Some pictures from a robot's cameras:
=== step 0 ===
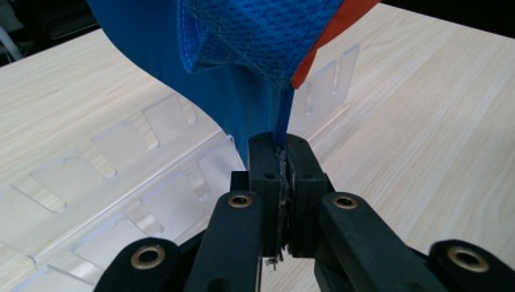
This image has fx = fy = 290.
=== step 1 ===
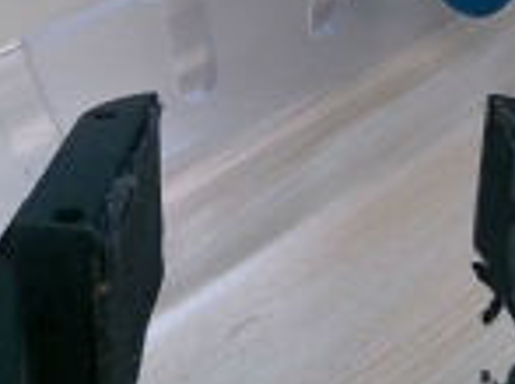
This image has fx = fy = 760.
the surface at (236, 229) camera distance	8 inches
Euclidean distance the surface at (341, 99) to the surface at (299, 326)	3 inches
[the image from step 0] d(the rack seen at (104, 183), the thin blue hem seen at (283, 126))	7 inches
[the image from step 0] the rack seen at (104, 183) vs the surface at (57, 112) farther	The surface at (57, 112)
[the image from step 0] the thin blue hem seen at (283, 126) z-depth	4 inches
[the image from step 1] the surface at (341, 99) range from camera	9 inches
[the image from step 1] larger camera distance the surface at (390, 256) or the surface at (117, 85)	The surface at (390, 256)
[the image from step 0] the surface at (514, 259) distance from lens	8 inches
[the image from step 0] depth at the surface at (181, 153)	10 inches
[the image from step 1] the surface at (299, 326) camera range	7 inches
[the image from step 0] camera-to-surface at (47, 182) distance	7 inches
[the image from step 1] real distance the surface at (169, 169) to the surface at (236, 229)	1 inch
